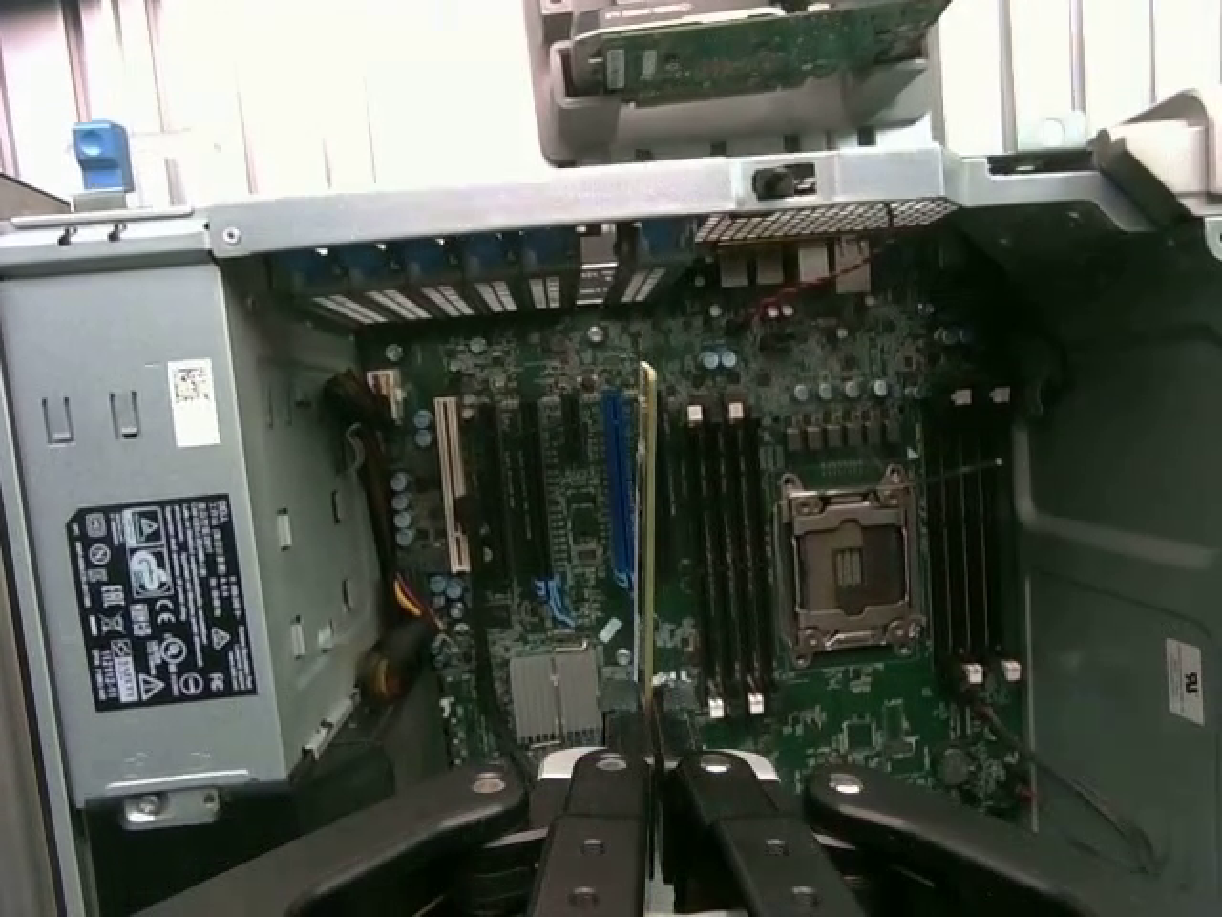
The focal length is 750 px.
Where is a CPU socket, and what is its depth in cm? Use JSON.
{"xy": [846, 543], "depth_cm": 39.3}
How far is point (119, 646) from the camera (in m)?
0.233
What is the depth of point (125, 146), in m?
0.227
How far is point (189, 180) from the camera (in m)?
0.377
